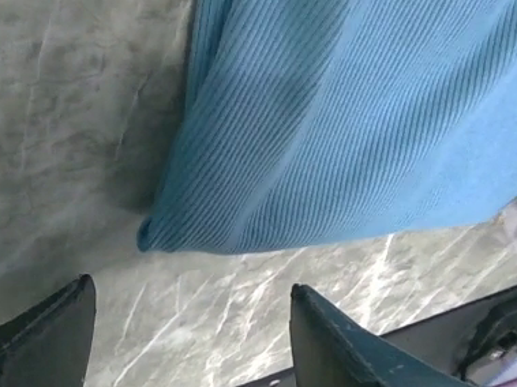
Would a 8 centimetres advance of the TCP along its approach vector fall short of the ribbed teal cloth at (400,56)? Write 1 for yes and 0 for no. 0
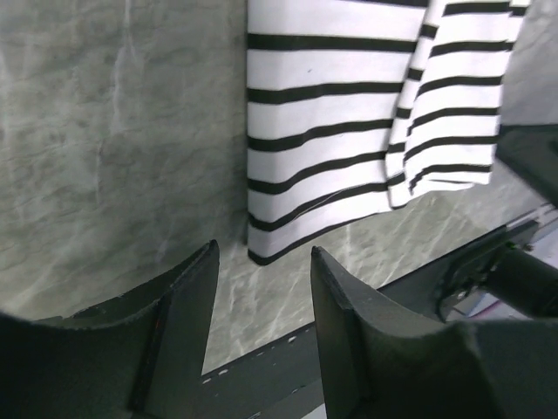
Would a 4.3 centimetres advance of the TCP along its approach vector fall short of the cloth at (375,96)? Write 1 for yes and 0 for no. 1
